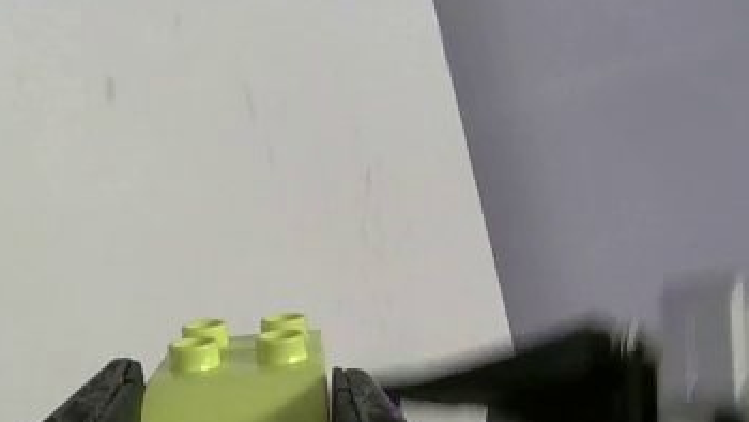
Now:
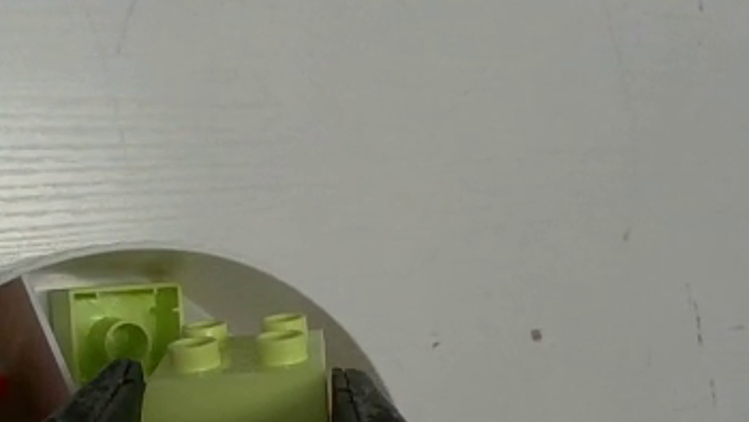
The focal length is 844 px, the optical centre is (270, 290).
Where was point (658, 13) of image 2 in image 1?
out of view
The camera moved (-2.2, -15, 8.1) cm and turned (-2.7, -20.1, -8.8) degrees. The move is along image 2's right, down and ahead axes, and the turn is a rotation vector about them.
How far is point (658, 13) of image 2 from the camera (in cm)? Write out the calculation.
Same point in image 1: out of view, so can't triangulate
Depth ≈ 40.4 cm
